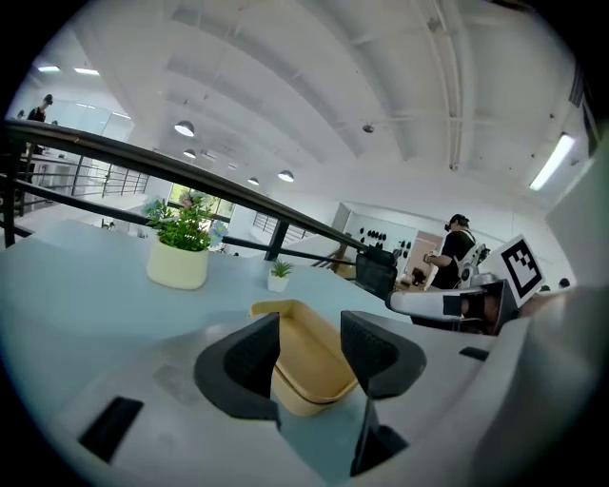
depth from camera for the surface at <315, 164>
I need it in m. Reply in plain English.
It's about 5.1 m away.
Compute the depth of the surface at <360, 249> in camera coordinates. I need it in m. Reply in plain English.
Its depth is about 1.4 m.
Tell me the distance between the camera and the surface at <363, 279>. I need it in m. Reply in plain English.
1.4 m.
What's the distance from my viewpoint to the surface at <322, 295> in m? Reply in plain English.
It's roughly 0.5 m from the lens.
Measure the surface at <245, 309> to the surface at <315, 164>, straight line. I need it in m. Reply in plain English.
My estimate is 5.8 m.
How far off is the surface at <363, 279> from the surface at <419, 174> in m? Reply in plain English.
About 3.2 m.
